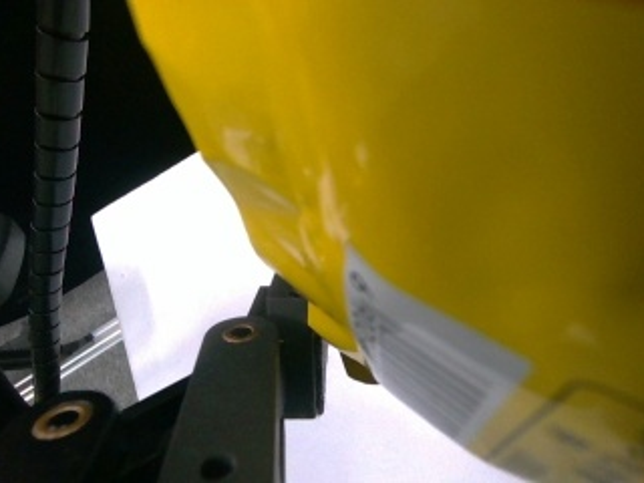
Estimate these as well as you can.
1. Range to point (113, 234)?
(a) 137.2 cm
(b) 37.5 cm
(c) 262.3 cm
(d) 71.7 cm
b
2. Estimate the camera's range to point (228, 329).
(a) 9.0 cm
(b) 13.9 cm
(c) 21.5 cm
a
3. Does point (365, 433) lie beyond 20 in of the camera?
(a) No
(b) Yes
a
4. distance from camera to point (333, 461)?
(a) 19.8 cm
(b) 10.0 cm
a
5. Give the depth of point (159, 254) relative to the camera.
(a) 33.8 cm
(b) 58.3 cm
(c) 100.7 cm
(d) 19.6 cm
a
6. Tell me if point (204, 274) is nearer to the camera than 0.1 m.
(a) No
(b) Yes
a
